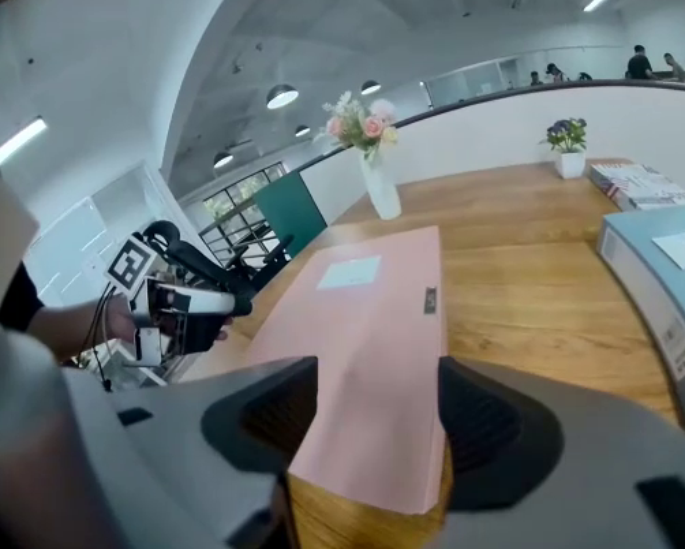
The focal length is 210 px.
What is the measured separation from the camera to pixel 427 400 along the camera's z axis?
0.124 m

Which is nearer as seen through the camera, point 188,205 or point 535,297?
point 535,297

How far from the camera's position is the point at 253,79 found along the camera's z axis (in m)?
2.989

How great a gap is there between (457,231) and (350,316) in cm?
27.7

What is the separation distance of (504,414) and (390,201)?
50.8 cm

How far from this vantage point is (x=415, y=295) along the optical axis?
19.9 cm

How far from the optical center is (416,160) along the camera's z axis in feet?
2.151

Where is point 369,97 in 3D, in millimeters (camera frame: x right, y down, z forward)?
(563, -4877, 4492)

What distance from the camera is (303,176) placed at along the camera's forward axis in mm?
1019

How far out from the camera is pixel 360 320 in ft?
0.685

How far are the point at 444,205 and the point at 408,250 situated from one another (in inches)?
11.22

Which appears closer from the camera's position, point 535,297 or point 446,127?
point 535,297

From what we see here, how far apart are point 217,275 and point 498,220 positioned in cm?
120.7

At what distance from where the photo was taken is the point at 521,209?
0.300 m

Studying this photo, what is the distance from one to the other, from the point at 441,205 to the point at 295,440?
1.732ft

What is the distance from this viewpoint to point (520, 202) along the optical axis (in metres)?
0.316

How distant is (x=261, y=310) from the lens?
45.2 cm

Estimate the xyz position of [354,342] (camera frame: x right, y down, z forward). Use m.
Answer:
(0.010, 0.064, 0.191)

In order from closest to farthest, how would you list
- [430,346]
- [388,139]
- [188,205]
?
[430,346] → [388,139] → [188,205]

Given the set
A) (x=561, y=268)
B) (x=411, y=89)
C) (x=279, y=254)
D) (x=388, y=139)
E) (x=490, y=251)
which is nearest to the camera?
(x=561, y=268)

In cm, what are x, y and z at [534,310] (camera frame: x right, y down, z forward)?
(20.9, 4.6, 16.9)

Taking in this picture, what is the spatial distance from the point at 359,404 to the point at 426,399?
4.9 cm

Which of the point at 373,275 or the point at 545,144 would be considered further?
the point at 545,144
